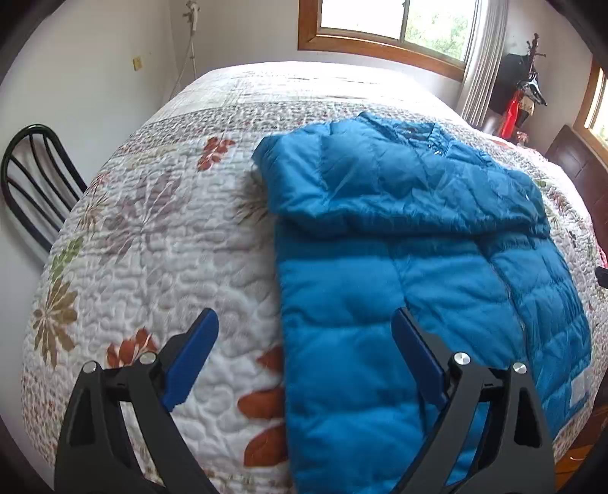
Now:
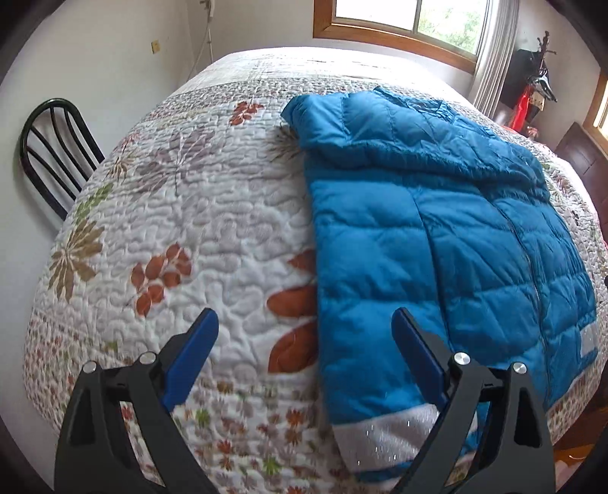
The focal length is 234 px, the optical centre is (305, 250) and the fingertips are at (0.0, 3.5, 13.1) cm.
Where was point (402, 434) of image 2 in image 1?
out of view
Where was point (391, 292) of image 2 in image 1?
[365, 402]
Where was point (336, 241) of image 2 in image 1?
[305, 350]
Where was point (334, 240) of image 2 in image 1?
[303, 349]
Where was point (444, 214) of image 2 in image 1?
[434, 297]
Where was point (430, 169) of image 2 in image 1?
[422, 231]
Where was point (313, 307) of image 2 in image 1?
[284, 409]
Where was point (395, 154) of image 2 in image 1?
[380, 218]
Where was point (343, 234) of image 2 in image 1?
[313, 340]
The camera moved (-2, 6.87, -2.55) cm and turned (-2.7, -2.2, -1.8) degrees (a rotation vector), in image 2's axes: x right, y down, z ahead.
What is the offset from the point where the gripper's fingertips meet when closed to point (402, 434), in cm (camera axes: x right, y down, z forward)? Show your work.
Same point in image 1: out of view, so can't triangulate
Depth by eye ≈ 9.5 cm
Right of the camera ≈ 5.6 cm
Down from the camera ≈ 10.7 cm
Offset = (right, down, depth) − fingertips = (5.6, 10.7, 9.5) − (0.0, 3.5, 13.1) = (5.6, 7.2, -3.6) cm
If I closed now, would that point be between the fingertips? no
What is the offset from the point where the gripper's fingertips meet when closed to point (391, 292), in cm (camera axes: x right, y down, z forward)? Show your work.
Same point in image 1: (365, 402)
Lens distortion: too large to triangulate
Depth by eye ≈ 15.9 cm
Right of the camera ≈ 6.2 cm
Down from the camera ≈ 3.1 cm
Offset = (right, down, depth) − fingertips = (6.2, 3.1, 15.9) − (0.0, 3.5, 13.1) = (6.2, -0.4, 2.8) cm
If I closed now, would that point be between the fingertips? no
